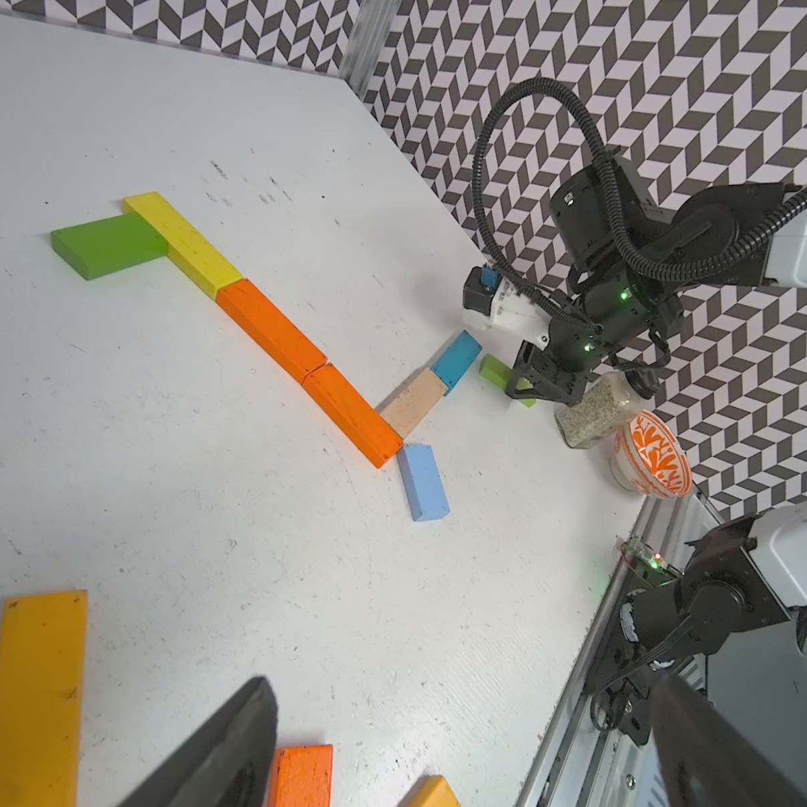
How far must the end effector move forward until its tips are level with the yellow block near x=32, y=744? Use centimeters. 5.0 cm
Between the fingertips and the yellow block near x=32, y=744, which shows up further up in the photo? the fingertips
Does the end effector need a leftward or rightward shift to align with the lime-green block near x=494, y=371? right
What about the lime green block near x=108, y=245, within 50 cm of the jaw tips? yes
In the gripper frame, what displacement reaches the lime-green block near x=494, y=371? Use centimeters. right by 6.3 cm; down by 9.2 cm; forward by 42.9 cm
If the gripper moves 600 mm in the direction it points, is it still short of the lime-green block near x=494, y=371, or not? no
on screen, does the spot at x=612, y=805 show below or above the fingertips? below
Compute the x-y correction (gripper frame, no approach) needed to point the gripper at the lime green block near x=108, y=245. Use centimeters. left by 22.9 cm; up by 5.4 cm
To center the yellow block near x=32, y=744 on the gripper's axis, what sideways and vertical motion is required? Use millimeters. left by 171 mm; down by 106 mm
